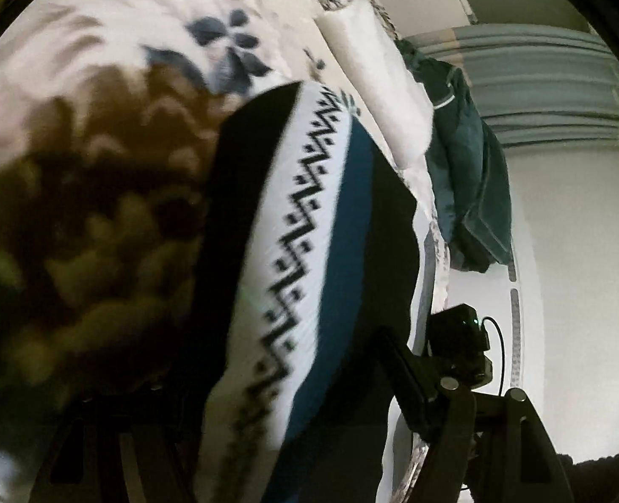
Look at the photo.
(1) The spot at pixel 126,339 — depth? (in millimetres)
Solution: around 64 millimetres
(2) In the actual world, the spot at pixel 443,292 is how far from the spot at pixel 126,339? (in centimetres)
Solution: around 86.8 centimetres
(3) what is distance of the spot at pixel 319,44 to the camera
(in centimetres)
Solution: around 19.9 centimetres
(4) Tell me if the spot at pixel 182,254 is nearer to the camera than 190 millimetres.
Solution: yes
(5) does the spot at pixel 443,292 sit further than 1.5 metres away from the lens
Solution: no
